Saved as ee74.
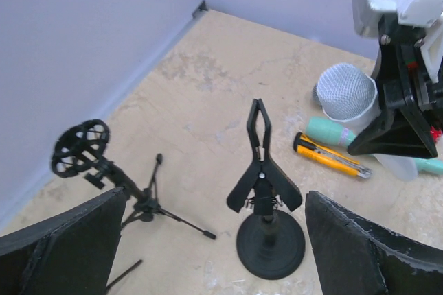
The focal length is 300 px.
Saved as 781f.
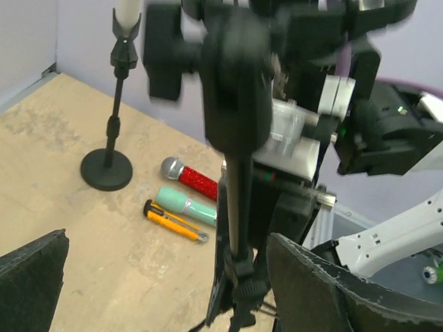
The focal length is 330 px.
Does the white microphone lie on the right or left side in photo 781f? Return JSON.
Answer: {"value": "left"}
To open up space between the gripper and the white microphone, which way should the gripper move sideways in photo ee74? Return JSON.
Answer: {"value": "left"}
